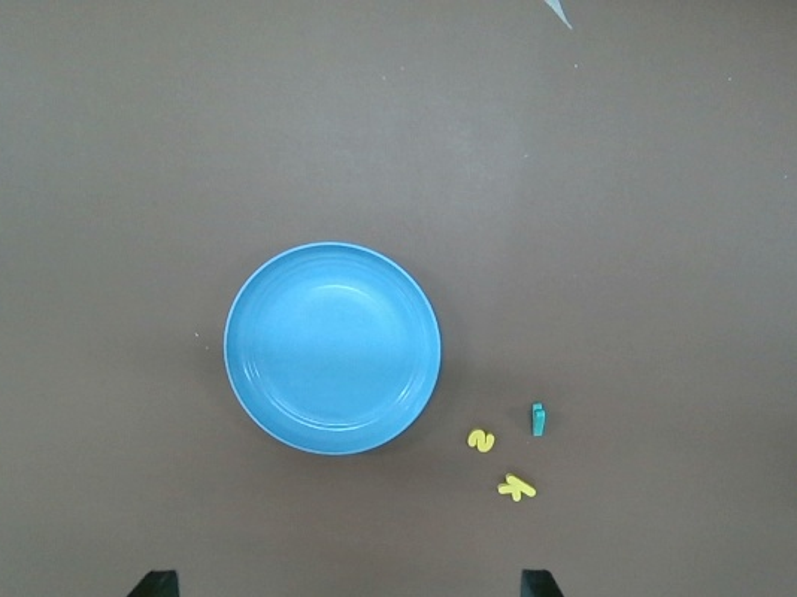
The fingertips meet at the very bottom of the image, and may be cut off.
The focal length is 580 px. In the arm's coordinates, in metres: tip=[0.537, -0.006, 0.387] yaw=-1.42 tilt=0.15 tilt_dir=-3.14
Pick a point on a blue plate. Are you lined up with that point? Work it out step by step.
Blue plate: at (333, 348)
Spot straight below the gripper: (386, 331)
Gap right in the image ≈ -0.051 m
Gap up in the image ≈ -0.016 m
Image right, in the arm's axes = (cos(yaw), sin(yaw)) = (cos(-1.42), sin(-1.42)) = (0.150, -0.989)
Image up, in the arm's axes = (-sin(yaw), cos(yaw)) = (0.989, 0.150)
Move = gap right · image right + gap up · image up = -0.051 · (0.150, -0.989) + (-0.016) · (0.989, 0.150) = (-0.023, 0.048) m
Goal = tip + move = (0.537, -0.006) + (-0.023, 0.048) = (0.514, 0.042) m
Distance to move = √((-0.023)² + 0.048²) = 0.053 m
Lined up (within 0.02 m)? 0.053 ≥ 0.02, so no
